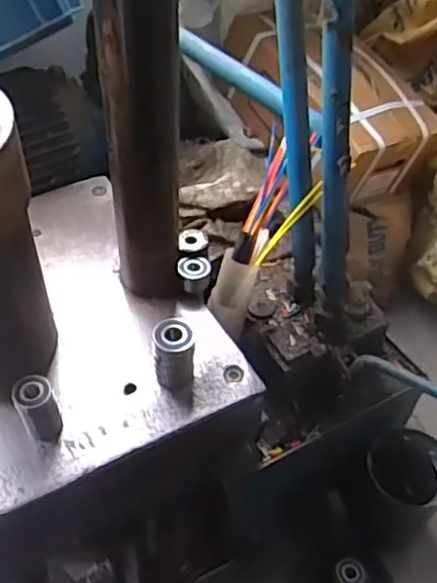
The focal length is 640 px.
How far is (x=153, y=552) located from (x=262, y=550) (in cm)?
16.4

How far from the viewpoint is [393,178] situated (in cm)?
119.3

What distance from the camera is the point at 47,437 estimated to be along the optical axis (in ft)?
1.898

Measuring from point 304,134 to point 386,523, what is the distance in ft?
1.920

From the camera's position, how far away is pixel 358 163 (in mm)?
1107

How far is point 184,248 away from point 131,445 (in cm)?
23.5

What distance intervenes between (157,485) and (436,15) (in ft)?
3.044

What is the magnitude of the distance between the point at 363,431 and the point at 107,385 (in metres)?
0.421

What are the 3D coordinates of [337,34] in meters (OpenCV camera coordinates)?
(0.096, -0.211, 0.569)

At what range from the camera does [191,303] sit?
0.696 meters

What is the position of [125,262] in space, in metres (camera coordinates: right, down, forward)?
(-0.102, -0.028, 0.679)

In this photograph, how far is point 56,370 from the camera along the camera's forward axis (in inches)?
24.97

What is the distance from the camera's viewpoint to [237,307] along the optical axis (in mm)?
765

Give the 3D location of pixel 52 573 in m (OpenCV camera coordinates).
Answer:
(-0.225, 0.380, 0.806)

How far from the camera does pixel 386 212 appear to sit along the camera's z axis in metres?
1.230

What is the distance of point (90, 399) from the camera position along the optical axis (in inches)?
24.08

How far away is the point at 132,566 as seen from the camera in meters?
0.890
